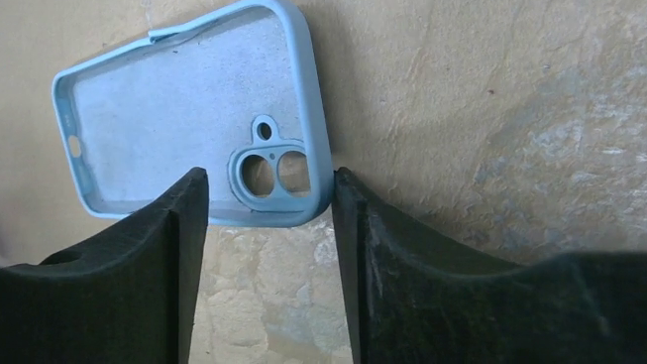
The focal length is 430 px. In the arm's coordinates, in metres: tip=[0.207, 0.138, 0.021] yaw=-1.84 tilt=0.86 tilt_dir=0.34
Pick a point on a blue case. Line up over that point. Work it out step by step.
Blue case: at (165, 116)
Spot straight below the gripper: (291, 166)
Offset right in the image ≈ -0.063 m
Offset up in the image ≈ 0.013 m
Image right, in the arm's axes = (cos(yaw), sin(yaw)) = (cos(-1.84), sin(-1.84)) = (-0.266, -0.964)
Image up, in the arm's axes = (-sin(yaw), cos(yaw)) = (0.964, -0.266)
Move = offset right · image right + offset up · image up = -0.063 · (-0.266, -0.964) + 0.013 · (0.964, -0.266) = (0.029, 0.057) m
New position = tip + move = (0.207, 0.138) + (0.029, 0.057) = (0.236, 0.195) m
Length of the move = √(0.029² + 0.057²) = 0.064 m
Lined up already (within 0.02 m)? 0.064 ≥ 0.02, so no
